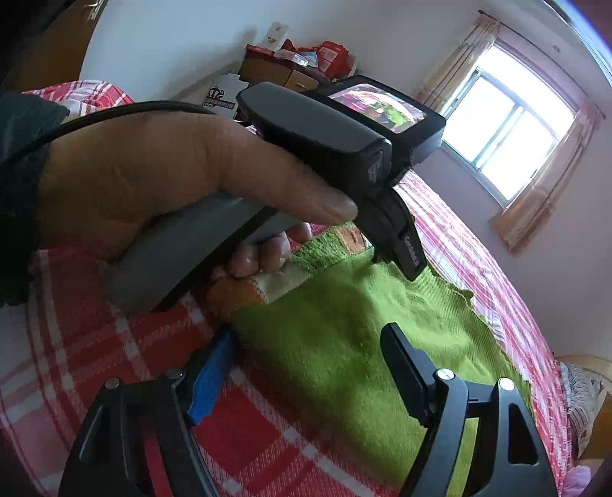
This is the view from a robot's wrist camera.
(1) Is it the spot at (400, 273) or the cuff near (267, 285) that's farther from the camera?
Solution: the spot at (400, 273)
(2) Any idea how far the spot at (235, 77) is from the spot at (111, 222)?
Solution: 1.780 m
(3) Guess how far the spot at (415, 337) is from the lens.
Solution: 0.157 m
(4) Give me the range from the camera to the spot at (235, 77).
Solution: 1.212 m
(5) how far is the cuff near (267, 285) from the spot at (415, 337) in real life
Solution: 0.117 m
